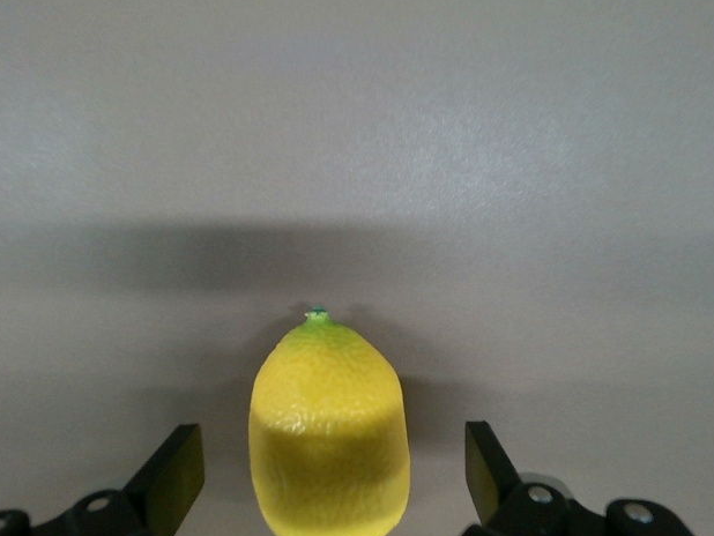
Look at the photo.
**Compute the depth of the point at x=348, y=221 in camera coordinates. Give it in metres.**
0.188

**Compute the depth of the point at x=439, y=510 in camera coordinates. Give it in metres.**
0.206

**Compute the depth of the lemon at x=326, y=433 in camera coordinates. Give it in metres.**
0.144

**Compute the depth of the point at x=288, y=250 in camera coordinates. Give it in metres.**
0.191

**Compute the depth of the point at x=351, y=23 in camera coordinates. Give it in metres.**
0.177

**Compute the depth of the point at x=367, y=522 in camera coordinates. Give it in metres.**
0.146

